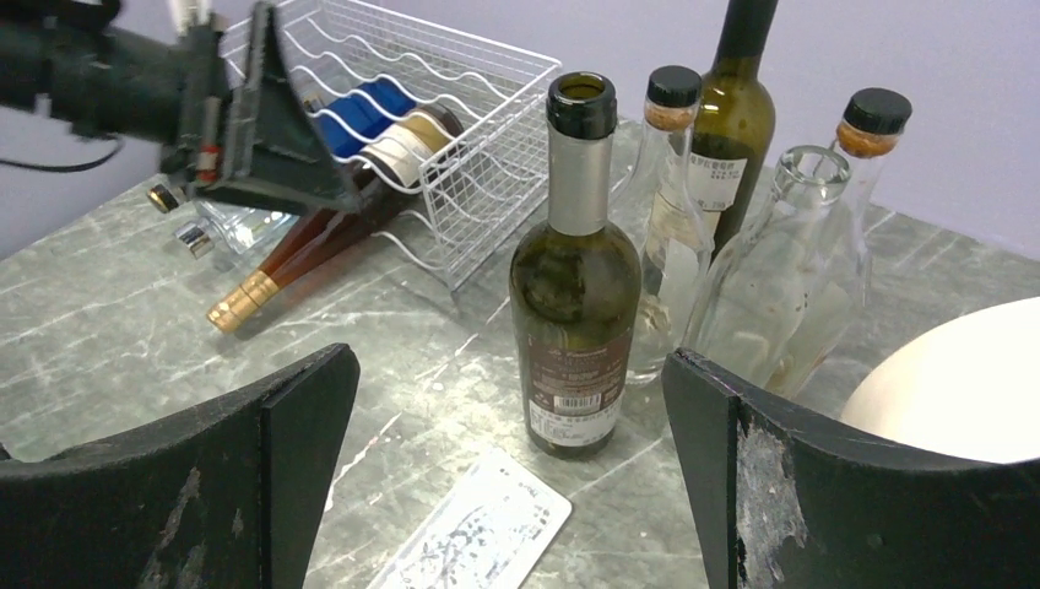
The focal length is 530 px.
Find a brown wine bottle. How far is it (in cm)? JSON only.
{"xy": [321, 243], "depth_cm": 52.4}
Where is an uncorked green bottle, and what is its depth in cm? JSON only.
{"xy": [577, 307], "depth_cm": 27.6}
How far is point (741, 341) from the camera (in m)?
0.293
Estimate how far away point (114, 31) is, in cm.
27.6
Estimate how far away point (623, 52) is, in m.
0.664
